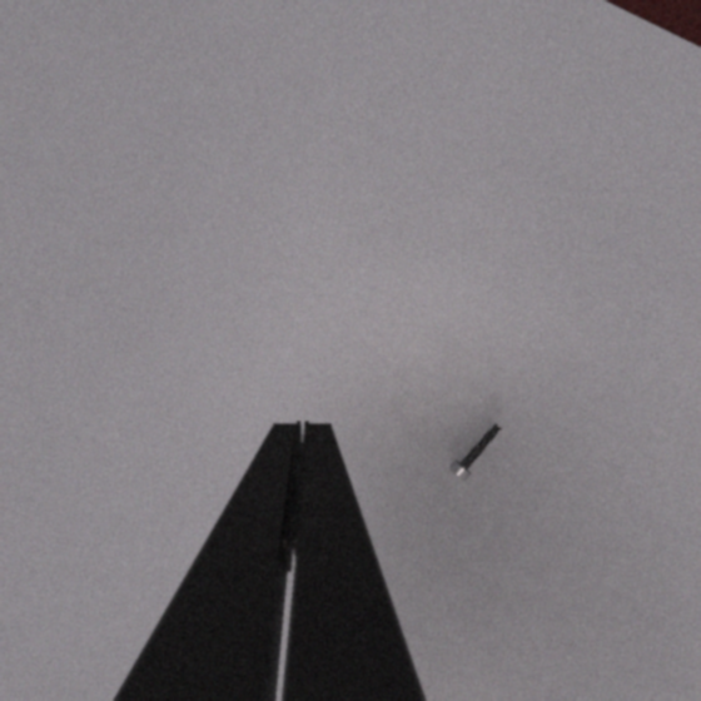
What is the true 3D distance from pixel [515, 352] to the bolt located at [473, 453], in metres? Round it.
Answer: roughly 0.06 metres
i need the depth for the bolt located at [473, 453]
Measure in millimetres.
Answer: I'd say 247 millimetres.
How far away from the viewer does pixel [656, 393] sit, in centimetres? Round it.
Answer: The depth is 24 centimetres.
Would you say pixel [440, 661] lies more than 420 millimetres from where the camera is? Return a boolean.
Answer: false
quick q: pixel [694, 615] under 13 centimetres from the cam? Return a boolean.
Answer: false
